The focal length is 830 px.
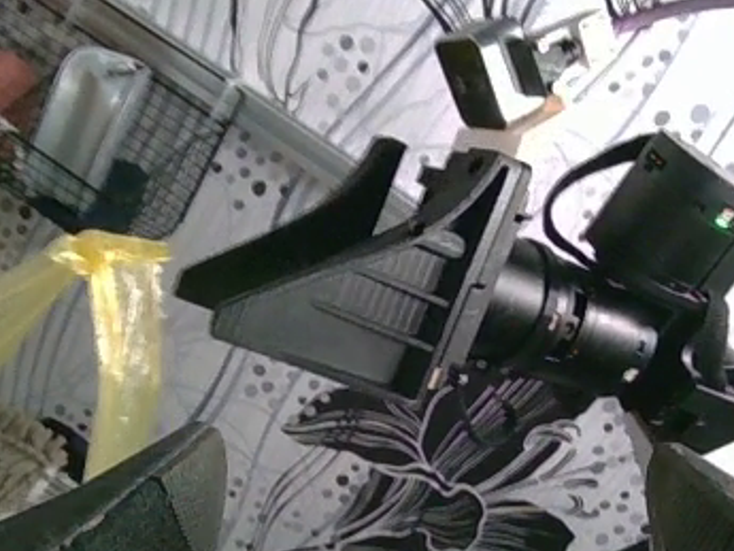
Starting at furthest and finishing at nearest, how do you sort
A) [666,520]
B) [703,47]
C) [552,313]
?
[703,47], [552,313], [666,520]

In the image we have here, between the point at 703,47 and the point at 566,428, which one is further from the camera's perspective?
the point at 566,428

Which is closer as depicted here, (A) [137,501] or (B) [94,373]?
(A) [137,501]

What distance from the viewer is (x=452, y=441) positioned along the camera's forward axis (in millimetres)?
872

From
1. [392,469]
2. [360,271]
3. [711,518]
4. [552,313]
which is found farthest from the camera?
[392,469]

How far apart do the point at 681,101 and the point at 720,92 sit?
0.033 m

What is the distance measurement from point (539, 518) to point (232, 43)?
1.887 feet

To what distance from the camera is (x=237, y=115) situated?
2.662ft

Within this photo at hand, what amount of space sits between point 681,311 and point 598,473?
0.543 meters

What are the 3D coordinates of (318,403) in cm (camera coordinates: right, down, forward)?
(-5.2, 14.0, 90.0)

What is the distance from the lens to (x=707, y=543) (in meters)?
0.107

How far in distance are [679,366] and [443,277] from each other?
0.405 ft

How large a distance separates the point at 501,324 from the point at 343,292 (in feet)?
0.237

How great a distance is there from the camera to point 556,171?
765mm

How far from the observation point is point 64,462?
89.1cm

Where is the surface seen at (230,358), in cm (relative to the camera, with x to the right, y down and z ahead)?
(-14.7, 9.2, 91.1)

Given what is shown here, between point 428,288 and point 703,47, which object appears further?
point 703,47

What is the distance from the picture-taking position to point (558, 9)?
0.728m

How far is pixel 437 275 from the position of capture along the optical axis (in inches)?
11.57

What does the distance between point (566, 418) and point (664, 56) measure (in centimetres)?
35.9

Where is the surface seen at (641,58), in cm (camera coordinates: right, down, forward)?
(23.9, -18.8, 71.9)

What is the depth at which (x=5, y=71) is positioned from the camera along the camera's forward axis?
763 mm

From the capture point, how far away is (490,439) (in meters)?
0.859
